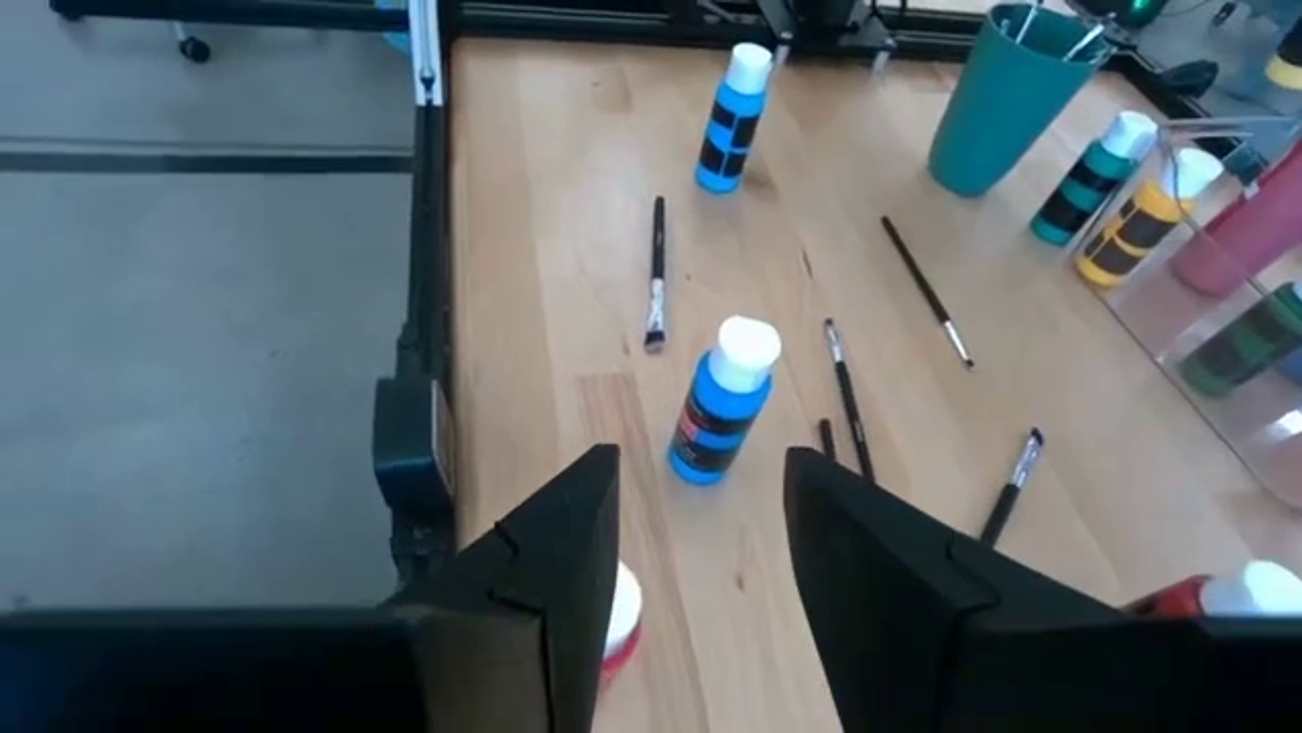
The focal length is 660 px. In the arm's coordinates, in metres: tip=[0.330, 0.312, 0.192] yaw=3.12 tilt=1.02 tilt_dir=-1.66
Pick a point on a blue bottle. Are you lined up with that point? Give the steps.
Blue bottle: at (735, 367)
Where the gripper would land, going straight down: (619, 714)
Offset right in the image ~ 0.038 m
Offset up in the image ~ 0.114 m
Image right, in the arm's axes = (cos(yaw), sin(yaw)) = (cos(3.12), sin(3.12)) = (-1.000, 0.022)
Image up, in the arm's axes = (-sin(yaw), cos(yaw)) = (-0.022, -1.000)
Move = offset right * image right + offset up * image up = 0.038 * (-1.000, 0.022) + 0.114 * (-0.022, -1.000) = (-0.041, -0.113) m
Target = tip + move = (0.330, 0.312) + (-0.041, -0.113) = (0.289, 0.199) m
Distance to move = sqrt((-0.041)**2 + (-0.113)**2) = 0.120 m
Lined up (within 0.02 m)? 0.120 >= 0.02, so no
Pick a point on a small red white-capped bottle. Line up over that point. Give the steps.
Small red white-capped bottle: at (1258, 591)
Where the gripper would land, going straight down: (619, 714)
Offset right in the image ~ 0.223 m
Offset up in the image ~ 0.029 m
Image right, in the arm's axes = (cos(yaw), sin(yaw)) = (cos(3.12), sin(3.12)) = (-1.000, 0.022)
Image up, in the arm's axes = (-sin(yaw), cos(yaw)) = (-0.022, -1.000)
Move = offset right * image right + offset up * image up = 0.223 * (-1.000, 0.022) + 0.029 * (-0.022, -1.000) = (-0.224, -0.024) m
Target = tip + move = (0.330, 0.312) + (-0.224, -0.024) = (0.106, 0.288) m
Distance to move = sqrt((-0.224)**2 + (-0.024)**2) = 0.225 m
Lined up before the move (within 0.02 m)? 0.225 >= 0.02, so no
